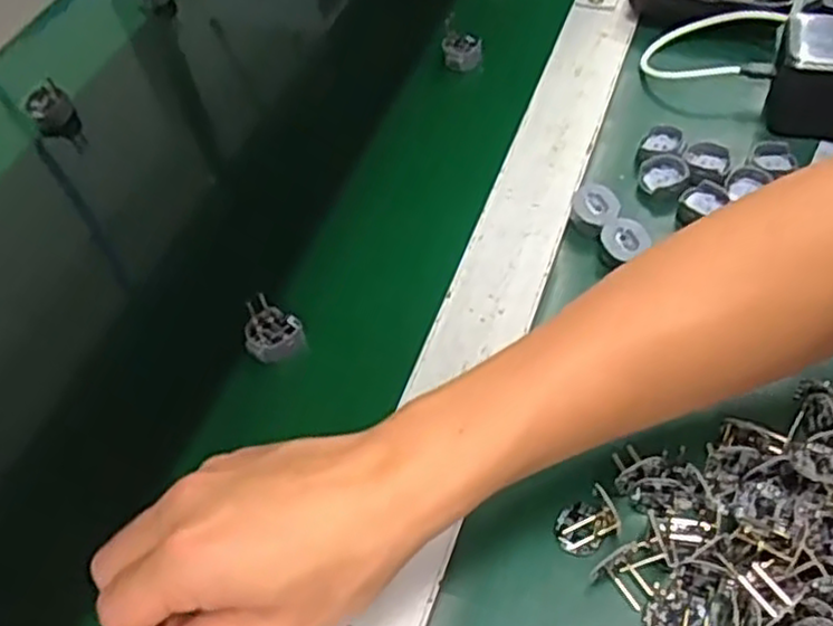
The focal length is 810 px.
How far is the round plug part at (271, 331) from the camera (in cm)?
42.6
